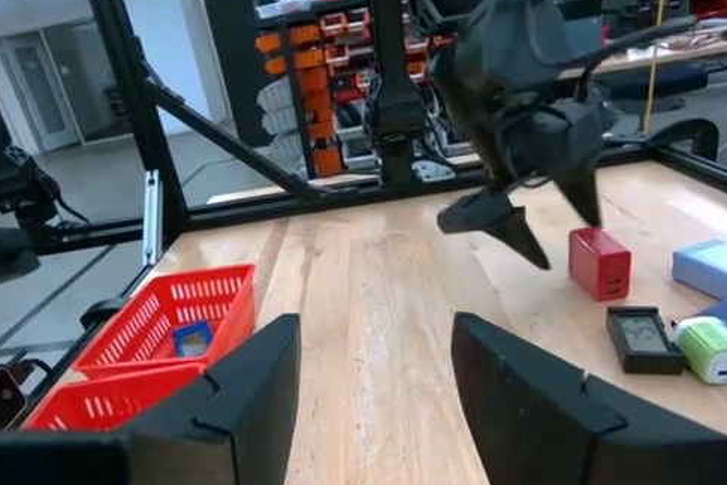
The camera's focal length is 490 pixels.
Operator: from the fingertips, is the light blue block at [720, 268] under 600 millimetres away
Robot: Yes
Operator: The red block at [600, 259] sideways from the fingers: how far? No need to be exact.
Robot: Right: 213 millimetres
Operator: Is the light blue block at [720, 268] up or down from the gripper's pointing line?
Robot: Down
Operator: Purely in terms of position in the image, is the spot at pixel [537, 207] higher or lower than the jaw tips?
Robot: Higher
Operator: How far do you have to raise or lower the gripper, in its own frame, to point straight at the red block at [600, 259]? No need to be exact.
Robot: Down: 92 millimetres
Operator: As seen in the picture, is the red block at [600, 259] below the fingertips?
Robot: No
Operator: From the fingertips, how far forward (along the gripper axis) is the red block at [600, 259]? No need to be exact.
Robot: 275 millimetres
